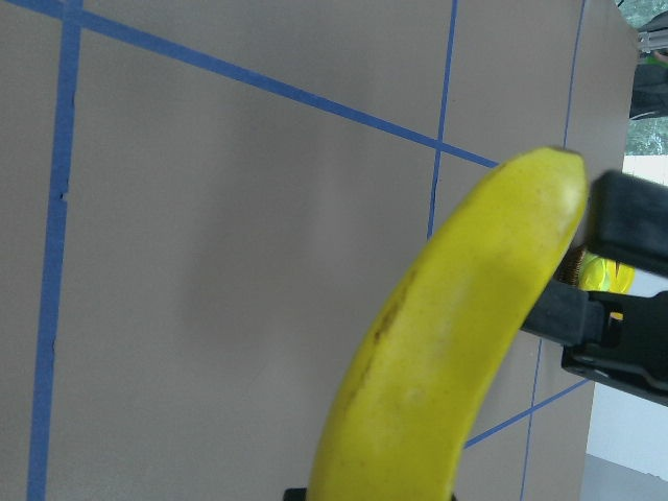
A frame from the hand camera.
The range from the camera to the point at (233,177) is 14 in.
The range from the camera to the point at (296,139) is 16 in.
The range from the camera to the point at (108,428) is 12 in.
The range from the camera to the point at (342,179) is 18 in.
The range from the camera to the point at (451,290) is 5 in.
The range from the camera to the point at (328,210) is 17 in.
